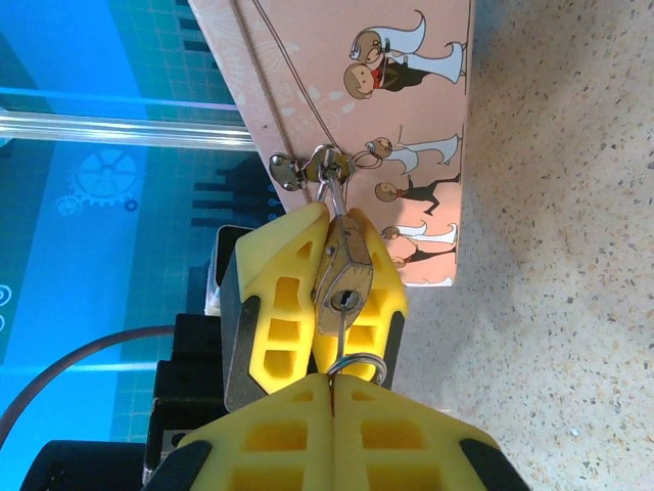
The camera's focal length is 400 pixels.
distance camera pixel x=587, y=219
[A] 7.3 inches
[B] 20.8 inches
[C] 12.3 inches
[A] 7.3 inches
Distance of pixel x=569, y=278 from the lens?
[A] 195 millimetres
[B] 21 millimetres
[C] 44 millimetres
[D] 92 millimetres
[A] 195 millimetres
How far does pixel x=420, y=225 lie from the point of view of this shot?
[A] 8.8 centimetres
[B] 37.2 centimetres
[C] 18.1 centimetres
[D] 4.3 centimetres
[C] 18.1 centimetres
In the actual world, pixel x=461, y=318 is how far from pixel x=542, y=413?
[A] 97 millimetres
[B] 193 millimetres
[A] 97 millimetres
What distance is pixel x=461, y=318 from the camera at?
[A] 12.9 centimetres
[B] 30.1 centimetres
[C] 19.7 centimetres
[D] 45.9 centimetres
[B] 30.1 centimetres
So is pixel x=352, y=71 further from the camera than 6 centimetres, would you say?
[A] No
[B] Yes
[B] Yes
